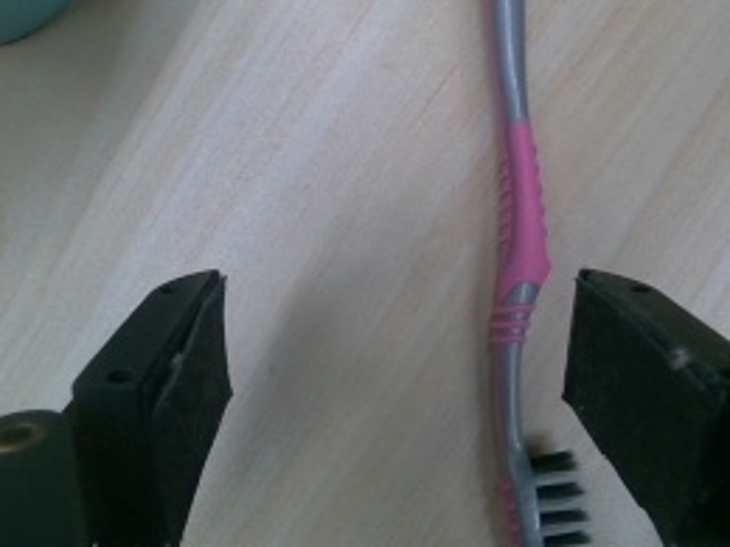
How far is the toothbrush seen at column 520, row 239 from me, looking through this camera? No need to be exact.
about 14 cm
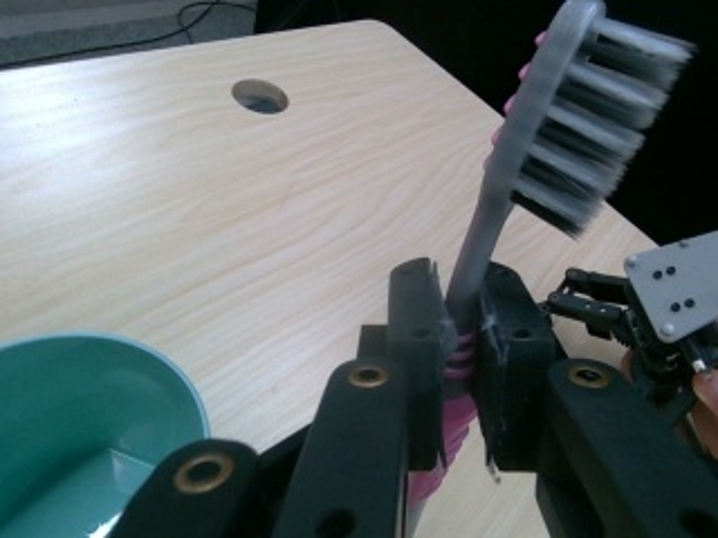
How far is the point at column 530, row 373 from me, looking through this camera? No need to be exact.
about 7 cm
